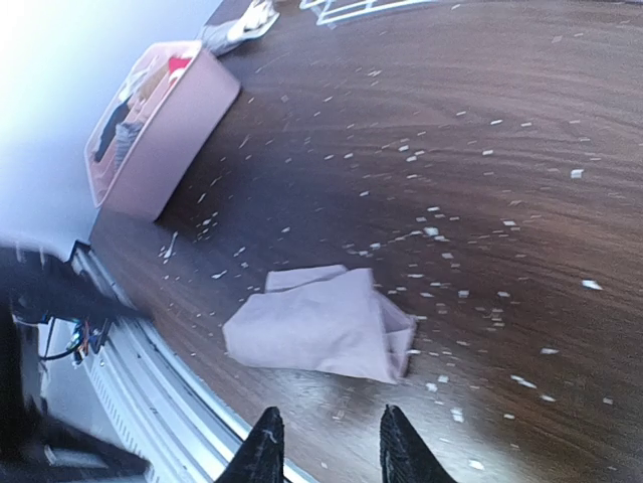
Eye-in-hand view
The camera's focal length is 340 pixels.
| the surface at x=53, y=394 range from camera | 49.0 centimetres |
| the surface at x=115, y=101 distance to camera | 50.6 centimetres |
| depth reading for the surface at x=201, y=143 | 39.4 centimetres |
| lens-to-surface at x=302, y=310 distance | 20.1 centimetres |
